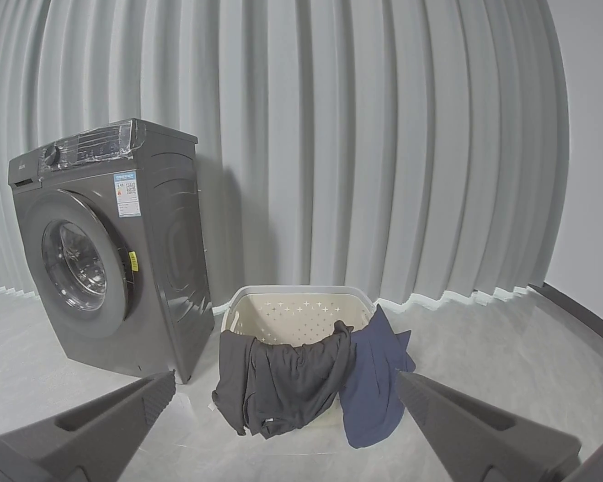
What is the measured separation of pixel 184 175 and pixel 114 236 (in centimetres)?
32.3

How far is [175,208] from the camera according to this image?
68.0cm

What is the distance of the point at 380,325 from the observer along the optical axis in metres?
0.503

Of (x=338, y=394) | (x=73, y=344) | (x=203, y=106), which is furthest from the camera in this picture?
(x=203, y=106)

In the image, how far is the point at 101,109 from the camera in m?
0.880

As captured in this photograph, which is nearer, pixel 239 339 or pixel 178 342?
pixel 239 339

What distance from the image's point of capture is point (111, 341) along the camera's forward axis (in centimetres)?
61.6

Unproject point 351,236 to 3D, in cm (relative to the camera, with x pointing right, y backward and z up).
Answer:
(24.9, -118.2, 2.4)

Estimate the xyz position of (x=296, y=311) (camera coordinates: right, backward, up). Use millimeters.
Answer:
(-13, -740, -226)

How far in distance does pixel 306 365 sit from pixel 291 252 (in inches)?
27.56

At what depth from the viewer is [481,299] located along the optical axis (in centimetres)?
127.3

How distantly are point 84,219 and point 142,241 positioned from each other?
0.173 meters

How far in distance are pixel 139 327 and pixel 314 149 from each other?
992 millimetres

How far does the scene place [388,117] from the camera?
983 millimetres

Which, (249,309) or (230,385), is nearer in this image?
(230,385)

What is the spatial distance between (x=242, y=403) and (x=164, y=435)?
1.078 ft

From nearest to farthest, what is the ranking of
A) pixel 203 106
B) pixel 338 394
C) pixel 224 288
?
1. pixel 338 394
2. pixel 203 106
3. pixel 224 288

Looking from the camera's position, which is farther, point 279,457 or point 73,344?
point 73,344

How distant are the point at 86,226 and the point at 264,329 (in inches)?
24.12

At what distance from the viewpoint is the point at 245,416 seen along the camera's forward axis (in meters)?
0.472

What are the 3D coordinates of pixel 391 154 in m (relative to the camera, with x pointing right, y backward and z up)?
(0.417, -1.045, 0.402)

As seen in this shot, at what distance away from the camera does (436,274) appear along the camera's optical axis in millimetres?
1230

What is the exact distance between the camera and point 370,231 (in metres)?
1.128
